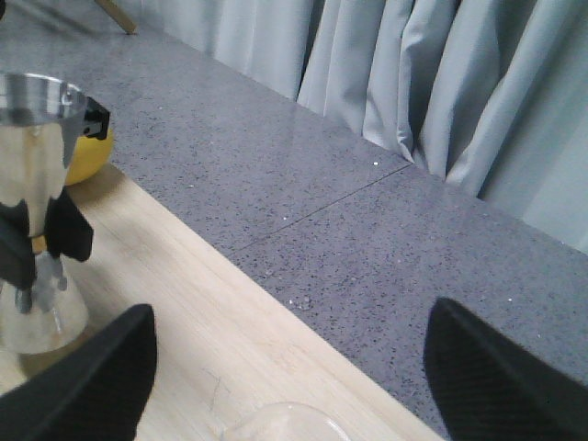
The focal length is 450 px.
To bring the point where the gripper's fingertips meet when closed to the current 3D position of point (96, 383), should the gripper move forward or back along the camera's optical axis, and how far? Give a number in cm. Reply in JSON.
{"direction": "back", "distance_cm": 3.7}

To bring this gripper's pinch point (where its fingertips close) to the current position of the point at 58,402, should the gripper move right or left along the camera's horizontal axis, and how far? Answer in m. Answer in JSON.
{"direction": "left", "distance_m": 0.038}

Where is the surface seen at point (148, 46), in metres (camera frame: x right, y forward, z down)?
(-0.238, 0.722, -0.262)

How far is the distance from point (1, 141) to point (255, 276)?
0.695ft

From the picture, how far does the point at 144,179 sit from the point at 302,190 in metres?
0.151

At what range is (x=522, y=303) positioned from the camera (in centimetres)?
37.8

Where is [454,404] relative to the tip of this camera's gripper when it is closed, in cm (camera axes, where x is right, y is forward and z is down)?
(3.4, -1.7, 1.1)

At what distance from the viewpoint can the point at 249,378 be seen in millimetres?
245

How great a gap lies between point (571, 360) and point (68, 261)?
0.360 metres

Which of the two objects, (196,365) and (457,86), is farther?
(457,86)

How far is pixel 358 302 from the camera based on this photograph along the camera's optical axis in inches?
13.29

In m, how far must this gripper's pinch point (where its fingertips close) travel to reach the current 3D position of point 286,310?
0.176

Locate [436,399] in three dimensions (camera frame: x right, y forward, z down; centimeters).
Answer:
(3.4, 11.0, 4.6)

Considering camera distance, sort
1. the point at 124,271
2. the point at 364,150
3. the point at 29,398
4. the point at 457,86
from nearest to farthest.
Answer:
the point at 29,398, the point at 124,271, the point at 457,86, the point at 364,150

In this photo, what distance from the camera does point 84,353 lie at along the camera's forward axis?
88mm

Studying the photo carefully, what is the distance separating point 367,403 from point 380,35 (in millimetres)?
429

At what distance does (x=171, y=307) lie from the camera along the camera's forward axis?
27.3 cm

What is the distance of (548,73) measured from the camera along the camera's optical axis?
1.521ft

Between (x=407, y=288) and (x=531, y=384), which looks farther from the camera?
(x=407, y=288)

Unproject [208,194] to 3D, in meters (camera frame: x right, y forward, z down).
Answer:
(-0.082, 0.413, -0.015)

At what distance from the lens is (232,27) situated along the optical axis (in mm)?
706

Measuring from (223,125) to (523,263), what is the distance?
356 mm

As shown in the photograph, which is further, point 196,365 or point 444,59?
point 444,59

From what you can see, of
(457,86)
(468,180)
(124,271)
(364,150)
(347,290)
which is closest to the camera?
(124,271)

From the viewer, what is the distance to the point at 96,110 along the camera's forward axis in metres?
0.258

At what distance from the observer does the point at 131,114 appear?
0.514m

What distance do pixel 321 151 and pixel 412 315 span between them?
0.256 meters
